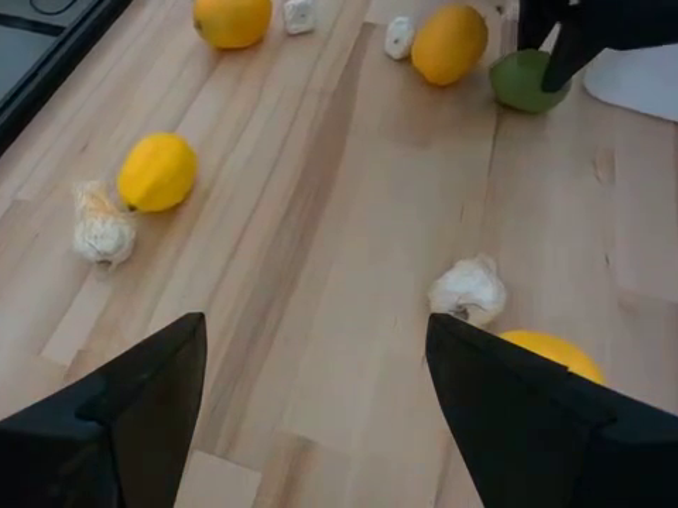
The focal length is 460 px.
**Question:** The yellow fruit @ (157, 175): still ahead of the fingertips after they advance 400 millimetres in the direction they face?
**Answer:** no

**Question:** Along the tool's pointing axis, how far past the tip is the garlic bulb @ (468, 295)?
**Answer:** 14.4 centimetres

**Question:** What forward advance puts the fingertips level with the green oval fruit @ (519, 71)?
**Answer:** 29.0 centimetres

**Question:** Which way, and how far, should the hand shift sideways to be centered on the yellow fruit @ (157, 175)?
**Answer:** 9.6 centimetres to the left

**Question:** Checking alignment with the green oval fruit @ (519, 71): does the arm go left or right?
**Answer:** right

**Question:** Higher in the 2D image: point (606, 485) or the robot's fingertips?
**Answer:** the robot's fingertips

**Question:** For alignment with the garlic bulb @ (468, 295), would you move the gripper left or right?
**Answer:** right

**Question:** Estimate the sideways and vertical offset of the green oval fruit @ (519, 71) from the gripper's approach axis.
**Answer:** 17.5 centimetres to the right, 7.2 centimetres up

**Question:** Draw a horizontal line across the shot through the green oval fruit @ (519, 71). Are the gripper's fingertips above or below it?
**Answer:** below

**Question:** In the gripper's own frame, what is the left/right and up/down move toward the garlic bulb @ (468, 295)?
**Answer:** 9.7 centimetres to the right, 5.5 centimetres down

